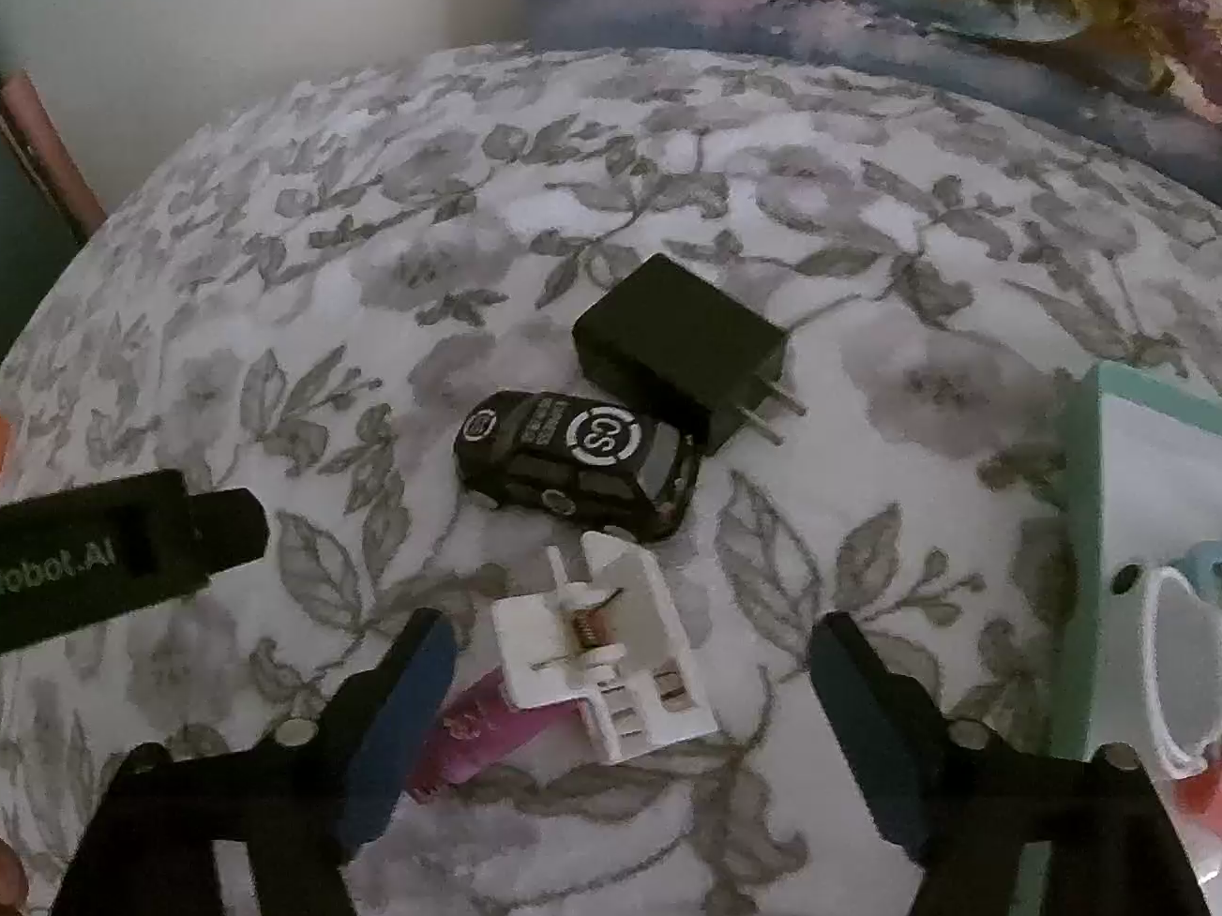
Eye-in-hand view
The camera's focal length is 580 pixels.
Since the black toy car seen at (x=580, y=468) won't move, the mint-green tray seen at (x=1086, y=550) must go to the left in the image to meet it.
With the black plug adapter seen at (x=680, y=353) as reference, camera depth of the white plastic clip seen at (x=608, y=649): closer.
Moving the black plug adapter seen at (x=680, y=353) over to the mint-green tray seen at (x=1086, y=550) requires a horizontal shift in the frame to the right.
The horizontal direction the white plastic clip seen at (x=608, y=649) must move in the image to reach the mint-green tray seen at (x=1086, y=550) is right.
